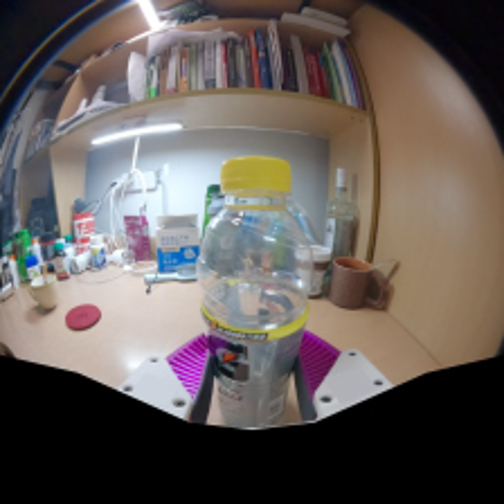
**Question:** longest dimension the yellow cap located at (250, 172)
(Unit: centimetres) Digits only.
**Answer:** 3.2

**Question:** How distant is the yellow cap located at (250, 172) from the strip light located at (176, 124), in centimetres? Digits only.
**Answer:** 49.4

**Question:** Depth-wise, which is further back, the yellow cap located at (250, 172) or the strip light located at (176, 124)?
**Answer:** strip light

